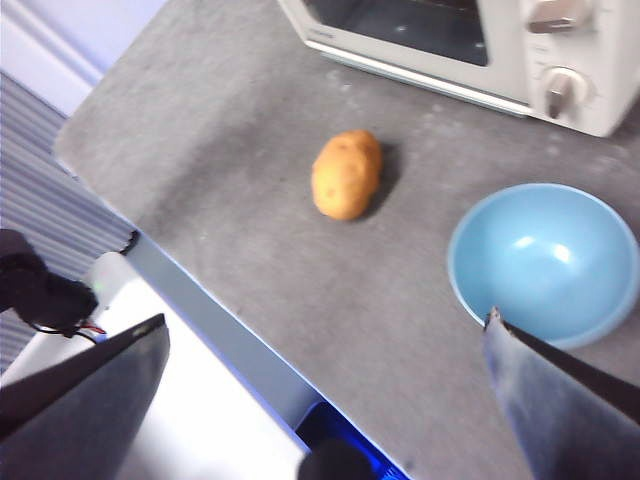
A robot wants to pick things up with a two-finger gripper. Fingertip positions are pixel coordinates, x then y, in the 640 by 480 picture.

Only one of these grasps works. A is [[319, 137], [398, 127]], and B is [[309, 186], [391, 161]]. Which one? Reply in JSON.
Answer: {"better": "B", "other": "misses"}

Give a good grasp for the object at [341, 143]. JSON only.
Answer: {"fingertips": [[309, 181], [391, 175]]}

